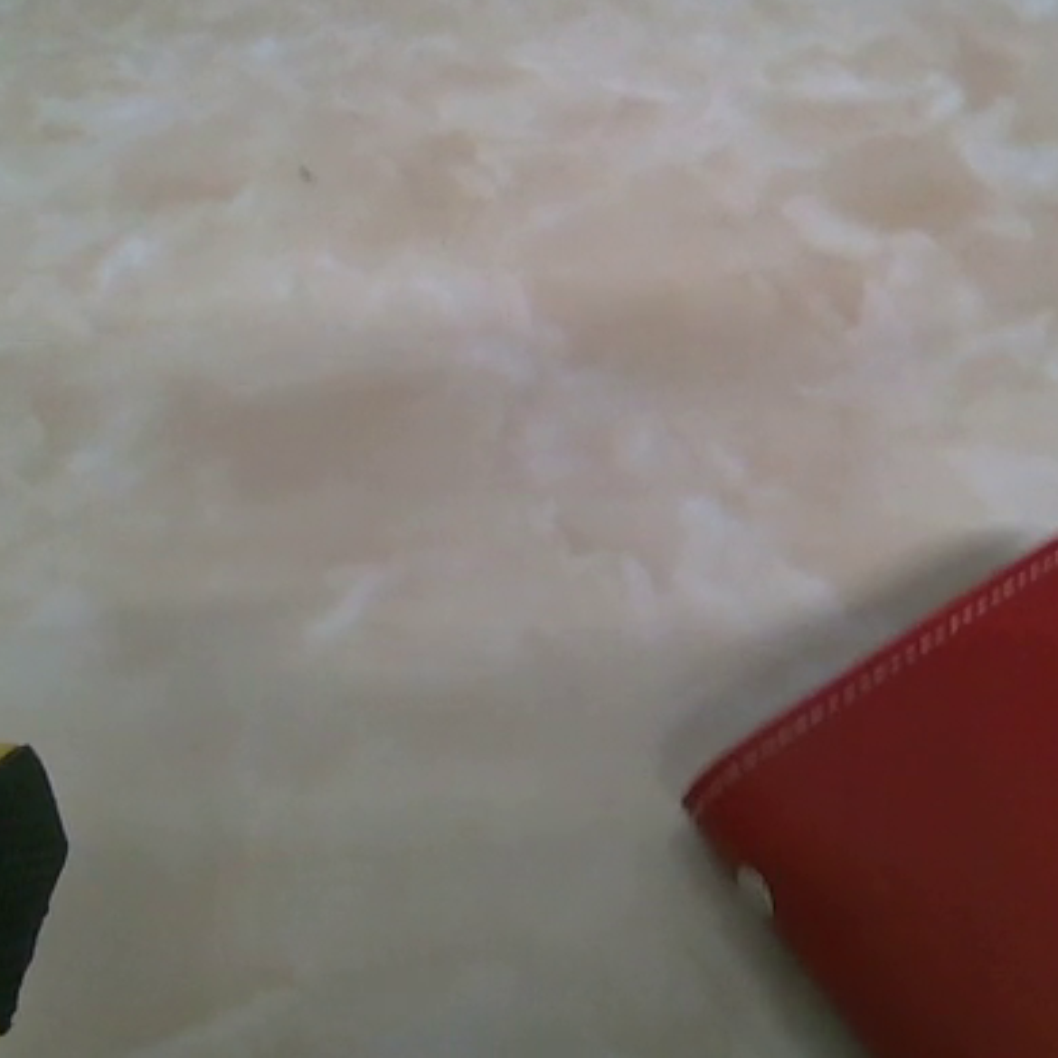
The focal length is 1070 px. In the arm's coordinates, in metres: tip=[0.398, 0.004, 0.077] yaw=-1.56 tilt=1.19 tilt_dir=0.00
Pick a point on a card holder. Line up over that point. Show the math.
Card holder: at (988, 815)
Going straight down, the gripper lands at: (561, 997)
Error right in the picture ~ 0.056 m
Error up in the picture ~ 0.017 m
Picture right, in the arm's axes = (cos(yaw), sin(yaw)) = (cos(-1.56), sin(-1.56)) = (0.011, -1.000)
Picture up, in the arm's axes = (-sin(yaw), cos(yaw)) = (1.000, 0.011)
Move = error right * picture right + error up * picture up = 0.056 * (0.011, -1.000) + 0.017 * (1.000, 0.011) = (0.018, -0.056) m
Target = tip + move = (0.398, 0.004) + (0.018, -0.056) = (0.416, -0.052) m
Distance to move = sqrt(0.018**2 + (-0.056)**2) = 0.059 m
Lined up to begin with (within 0.02 m)? 0.059 >= 0.02, so no
